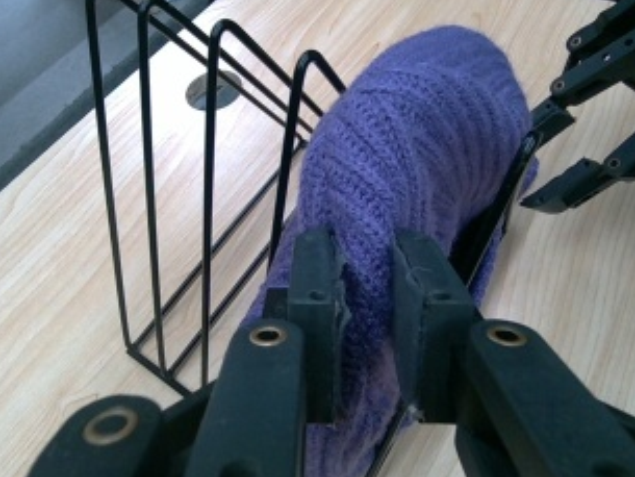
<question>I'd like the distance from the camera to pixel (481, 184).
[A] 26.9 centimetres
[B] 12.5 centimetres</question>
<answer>[B]</answer>
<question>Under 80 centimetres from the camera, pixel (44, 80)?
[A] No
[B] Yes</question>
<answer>[A]</answer>
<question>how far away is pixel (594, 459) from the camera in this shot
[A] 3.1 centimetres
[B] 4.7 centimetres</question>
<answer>[B]</answer>
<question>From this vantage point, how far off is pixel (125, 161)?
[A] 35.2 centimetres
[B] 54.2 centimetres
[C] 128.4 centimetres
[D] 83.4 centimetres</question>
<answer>[A]</answer>
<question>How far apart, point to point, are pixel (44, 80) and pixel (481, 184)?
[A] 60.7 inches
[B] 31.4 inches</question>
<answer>[A]</answer>
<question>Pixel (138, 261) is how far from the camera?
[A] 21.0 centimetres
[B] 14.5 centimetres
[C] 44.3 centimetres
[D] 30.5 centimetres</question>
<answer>[D]</answer>
